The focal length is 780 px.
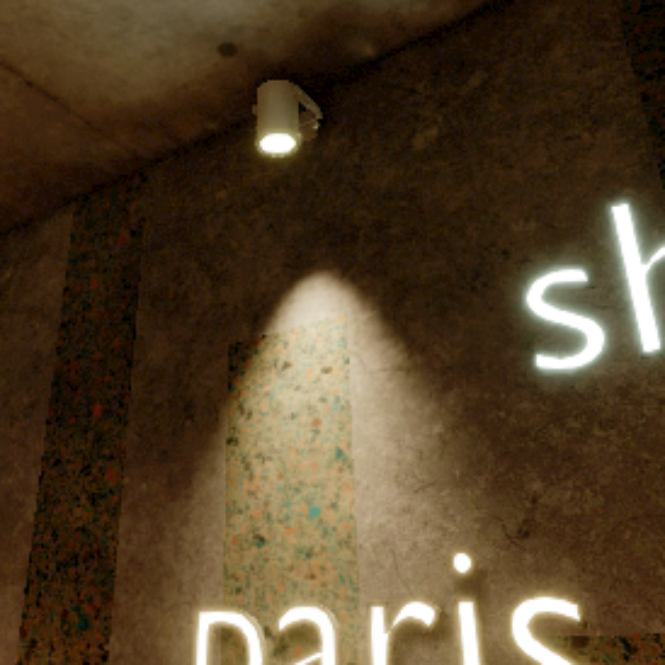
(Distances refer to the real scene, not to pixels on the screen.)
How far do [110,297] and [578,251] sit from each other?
6.46 ft

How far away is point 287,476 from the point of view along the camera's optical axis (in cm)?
256

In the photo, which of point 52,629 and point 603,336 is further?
point 52,629

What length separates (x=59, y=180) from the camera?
11.6 ft

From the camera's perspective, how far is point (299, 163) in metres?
2.99

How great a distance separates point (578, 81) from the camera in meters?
2.48

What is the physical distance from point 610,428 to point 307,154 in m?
1.52

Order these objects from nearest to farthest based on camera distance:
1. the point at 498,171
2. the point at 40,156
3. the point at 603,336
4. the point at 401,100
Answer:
the point at 603,336 → the point at 498,171 → the point at 401,100 → the point at 40,156

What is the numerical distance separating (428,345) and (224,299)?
89 centimetres

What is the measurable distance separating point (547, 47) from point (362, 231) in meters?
0.84

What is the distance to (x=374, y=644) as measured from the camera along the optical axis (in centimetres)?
221

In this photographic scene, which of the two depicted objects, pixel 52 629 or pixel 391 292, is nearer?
pixel 391 292

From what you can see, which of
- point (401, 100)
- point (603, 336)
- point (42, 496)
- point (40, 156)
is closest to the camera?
point (603, 336)

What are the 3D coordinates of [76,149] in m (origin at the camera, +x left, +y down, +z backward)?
(1.16, -0.83, -3.33)

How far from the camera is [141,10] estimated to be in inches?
103

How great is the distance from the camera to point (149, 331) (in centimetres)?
313

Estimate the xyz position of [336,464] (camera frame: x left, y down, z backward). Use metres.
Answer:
(0.00, 0.41, -2.48)

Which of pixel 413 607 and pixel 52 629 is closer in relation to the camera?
pixel 413 607

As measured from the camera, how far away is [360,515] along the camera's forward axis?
2381 mm

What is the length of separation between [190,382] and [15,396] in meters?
1.07

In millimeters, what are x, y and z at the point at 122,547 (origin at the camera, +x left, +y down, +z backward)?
(785, 784, -2825)

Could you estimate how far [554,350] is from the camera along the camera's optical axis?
7.36ft

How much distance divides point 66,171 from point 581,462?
2564mm
